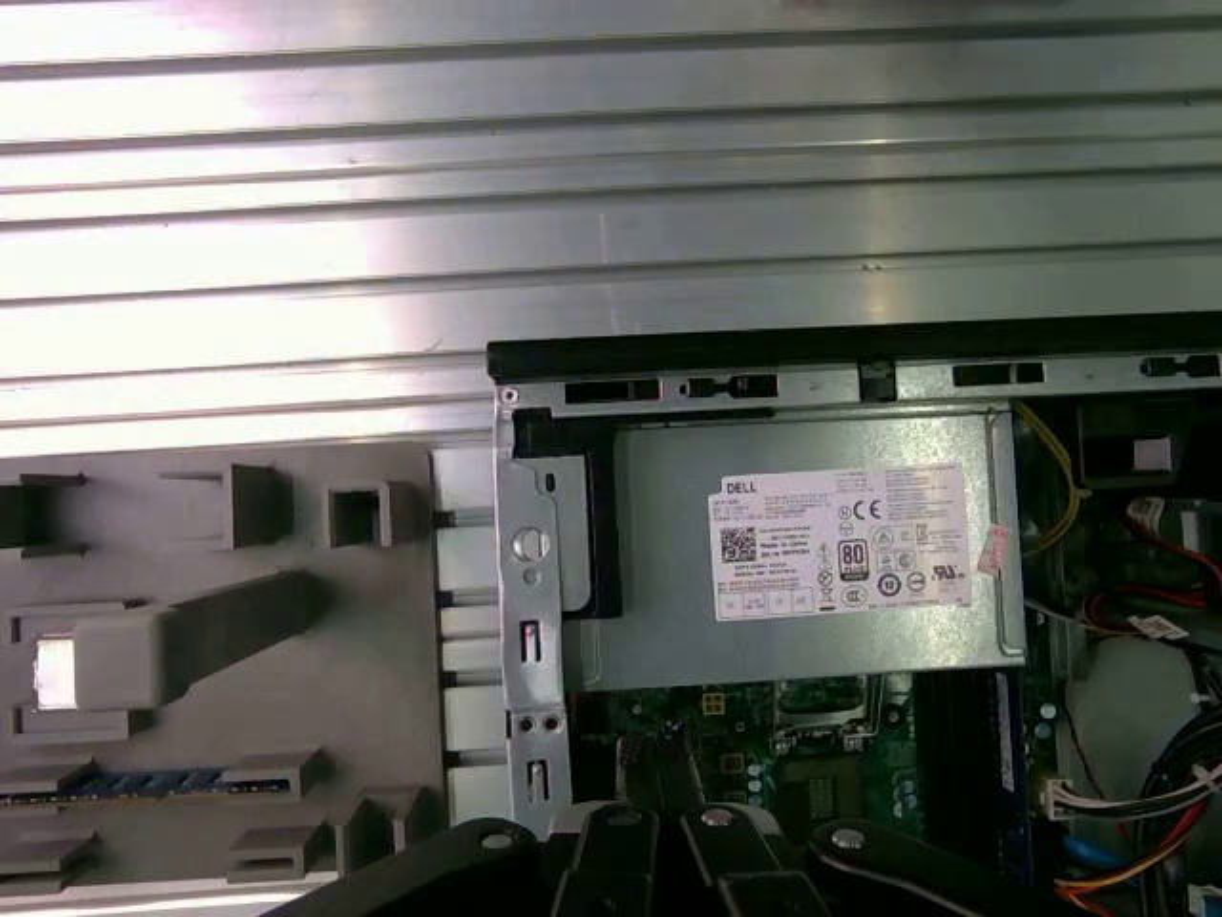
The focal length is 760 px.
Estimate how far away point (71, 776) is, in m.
0.351
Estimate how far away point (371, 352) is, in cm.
38.2
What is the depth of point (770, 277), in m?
0.388
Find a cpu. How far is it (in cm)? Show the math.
Pixel: (58, 673)
Edges: (51, 636), (56, 709)
Size in the image = √((56 − 51)² + (709 − 636)²) = 73 px
True size ≈ 3.4 cm
Depth = focal length × true size ÷ size in the image = 760 × 3.4 ÷ 73 = 35.4 cm
